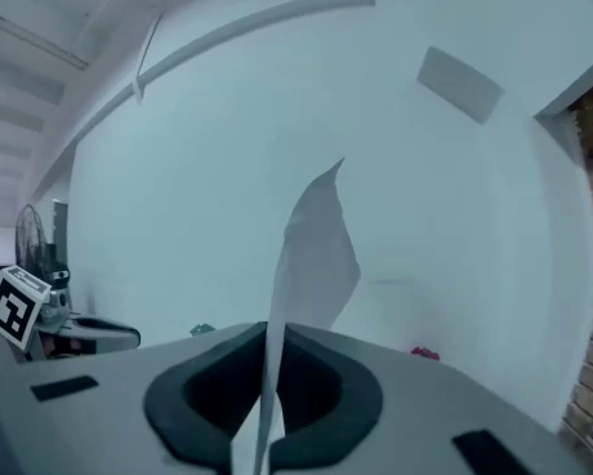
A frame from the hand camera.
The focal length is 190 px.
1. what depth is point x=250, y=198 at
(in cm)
58.3 cm
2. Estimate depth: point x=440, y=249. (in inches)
18.1 in
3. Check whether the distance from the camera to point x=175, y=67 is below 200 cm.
yes
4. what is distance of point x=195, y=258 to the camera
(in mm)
622 mm
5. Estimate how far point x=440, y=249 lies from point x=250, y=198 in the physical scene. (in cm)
55.5 cm
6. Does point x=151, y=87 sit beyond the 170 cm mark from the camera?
no
